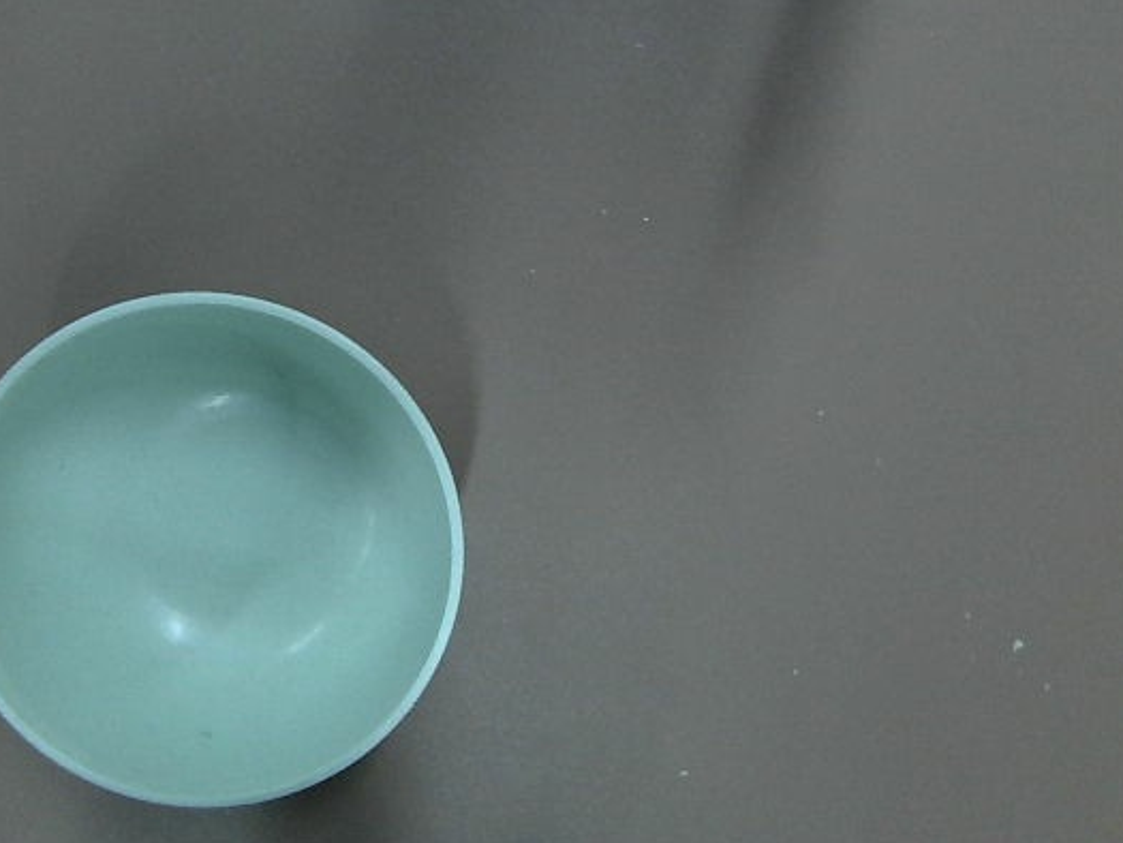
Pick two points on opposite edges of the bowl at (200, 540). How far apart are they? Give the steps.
True size ≈ 13.3 cm
Edges: (200, 294), (200, 805)
Size in the image = 805 - 294 = 511 px
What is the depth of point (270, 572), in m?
0.30
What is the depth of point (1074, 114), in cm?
30.5
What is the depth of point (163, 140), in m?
0.30
